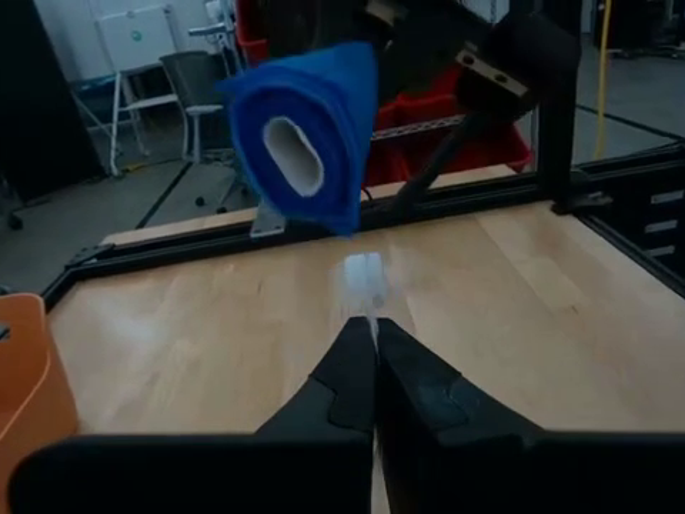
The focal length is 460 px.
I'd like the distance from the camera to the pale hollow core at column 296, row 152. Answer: 12.9 centimetres.
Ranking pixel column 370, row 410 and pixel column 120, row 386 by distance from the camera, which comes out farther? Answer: Pixel column 120, row 386.
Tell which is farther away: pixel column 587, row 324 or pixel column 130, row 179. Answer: Pixel column 130, row 179.
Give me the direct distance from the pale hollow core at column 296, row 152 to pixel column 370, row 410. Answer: 8.4 centimetres.
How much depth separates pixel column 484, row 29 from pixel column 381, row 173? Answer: 179.4 centimetres.
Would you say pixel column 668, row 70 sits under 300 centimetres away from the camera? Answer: No.
